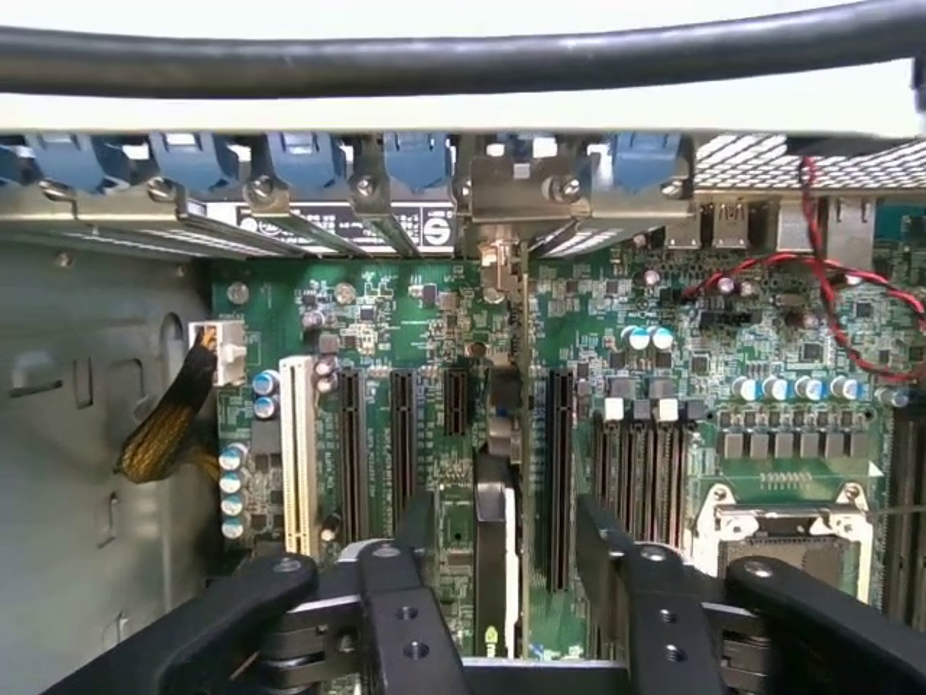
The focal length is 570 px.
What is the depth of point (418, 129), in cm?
7.1
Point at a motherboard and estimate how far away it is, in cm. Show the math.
Position in the image: (712, 413)
Endpoints: (223, 469), (891, 432)
Size in the image = √((891 − 223)² + (469 − 432)²) = 669 px
Actual size ≈ 27.0 cm
Depth = focal length × actual size / size in the image = 570 × 27.0 / 669 = 23.0 cm
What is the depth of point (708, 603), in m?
0.095
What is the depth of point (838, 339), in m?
0.223
